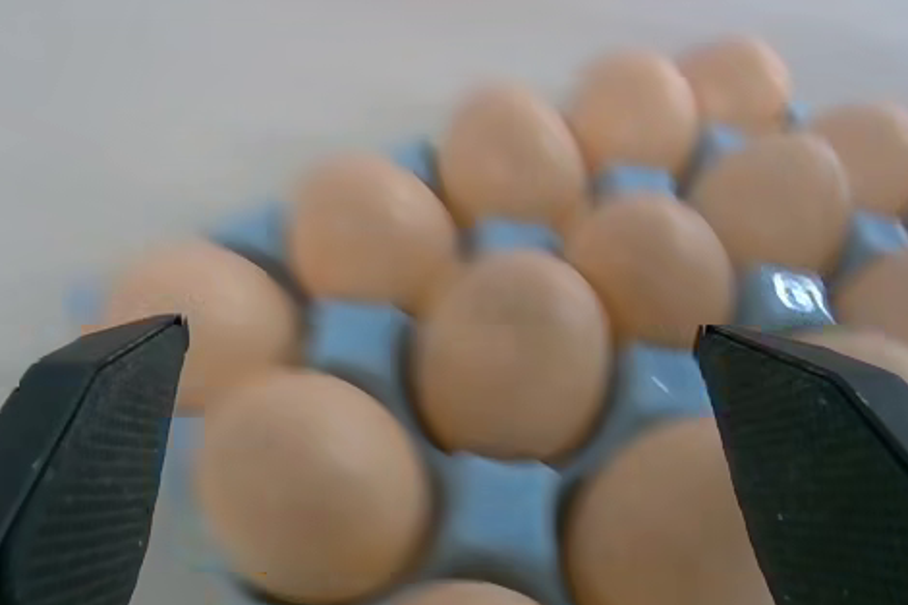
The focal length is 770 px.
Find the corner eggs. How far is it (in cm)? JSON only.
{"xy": [308, 484], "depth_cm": 11.5}
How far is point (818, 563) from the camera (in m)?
0.074
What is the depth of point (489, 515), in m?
0.123
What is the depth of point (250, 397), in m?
0.126
